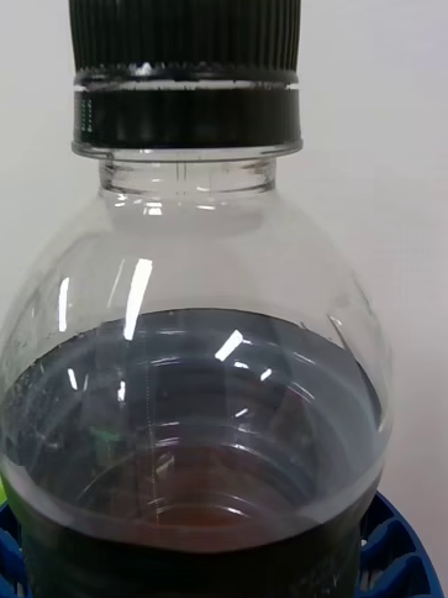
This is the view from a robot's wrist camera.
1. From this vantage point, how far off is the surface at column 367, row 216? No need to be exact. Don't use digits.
twenty-one centimetres
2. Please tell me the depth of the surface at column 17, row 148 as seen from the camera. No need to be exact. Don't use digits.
twenty-six centimetres
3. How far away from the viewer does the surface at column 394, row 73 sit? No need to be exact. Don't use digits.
nineteen centimetres
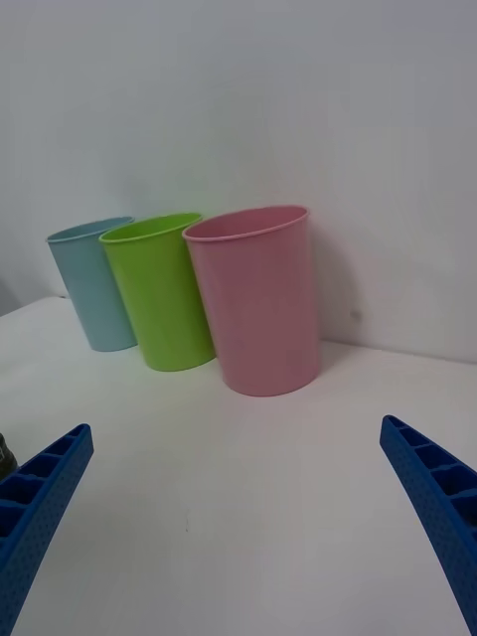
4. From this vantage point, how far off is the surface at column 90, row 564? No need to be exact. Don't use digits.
thirty-five centimetres
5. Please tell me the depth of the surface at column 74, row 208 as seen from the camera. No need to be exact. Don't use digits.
eighty-nine centimetres
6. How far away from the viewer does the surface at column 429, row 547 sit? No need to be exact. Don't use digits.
thirty-one centimetres
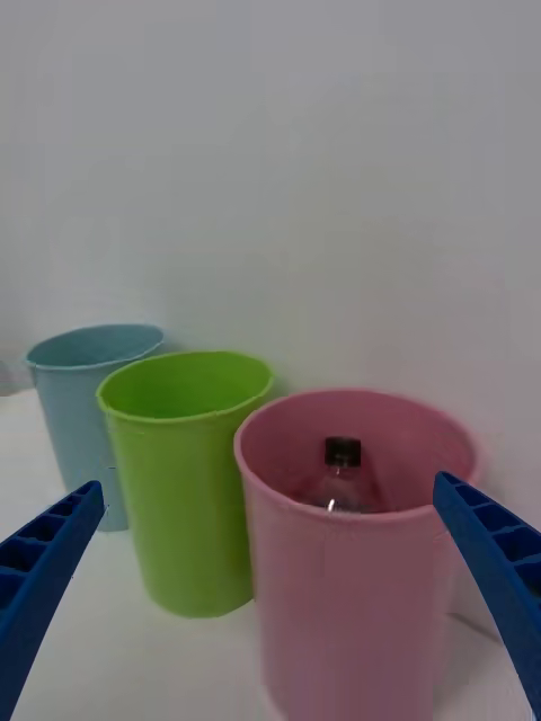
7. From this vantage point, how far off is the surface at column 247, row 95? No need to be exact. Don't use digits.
forty-one centimetres
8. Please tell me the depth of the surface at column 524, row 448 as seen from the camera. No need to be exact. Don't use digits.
thirty-four centimetres
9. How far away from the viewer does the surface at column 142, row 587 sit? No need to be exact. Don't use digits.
forty-seven centimetres
